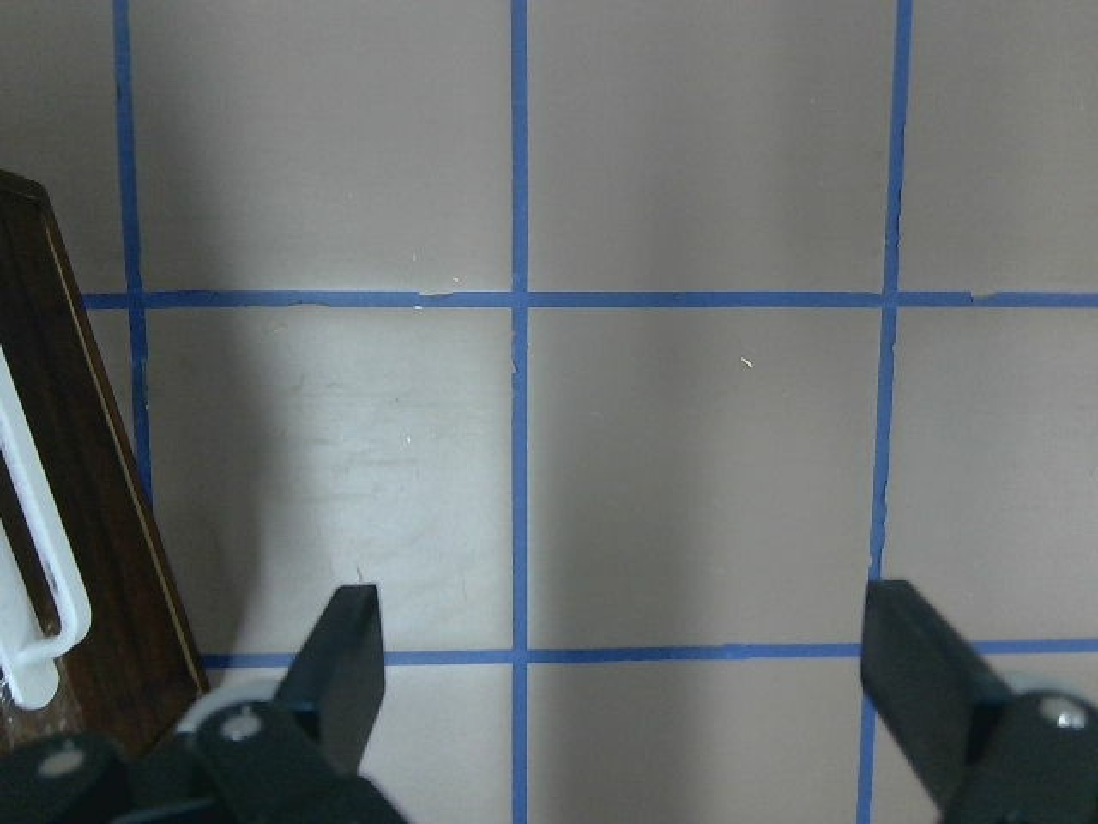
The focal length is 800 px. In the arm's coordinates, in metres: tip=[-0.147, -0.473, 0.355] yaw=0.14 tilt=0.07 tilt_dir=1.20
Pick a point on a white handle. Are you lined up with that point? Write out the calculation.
White handle: at (28, 653)
Going straight down, the gripper lands at: (575, 390)
Error right in the image ≈ -0.242 m
Error up in the image ≈ -0.087 m
Image right, in the arm's axes = (cos(yaw), sin(yaw)) = (cos(0.14), sin(0.14)) = (0.990, 0.140)
Image up, in the arm's axes = (-sin(yaw), cos(yaw)) = (-0.140, 0.990)
Move = error right * image right + error up * image up = -0.242 * (0.990, 0.140) + (-0.087) * (-0.140, 0.990) = (-0.227, -0.120) m
New position = tip + move = (-0.147, -0.473) + (-0.227, -0.120) = (-0.374, -0.593) m
Distance to move = sqrt((-0.227)^2 + (-0.120)^2) = 0.257 m
Lined up (within 0.02 m)? 0.257 >= 0.02, so no
